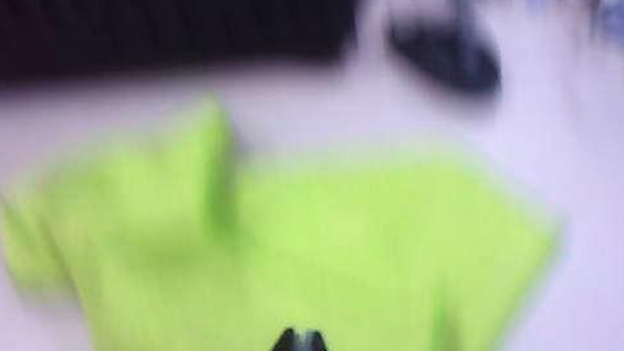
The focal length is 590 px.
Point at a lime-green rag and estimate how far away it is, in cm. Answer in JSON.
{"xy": [194, 252], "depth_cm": 26.5}
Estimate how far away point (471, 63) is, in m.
0.423
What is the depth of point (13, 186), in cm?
33.3
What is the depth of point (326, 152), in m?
0.380
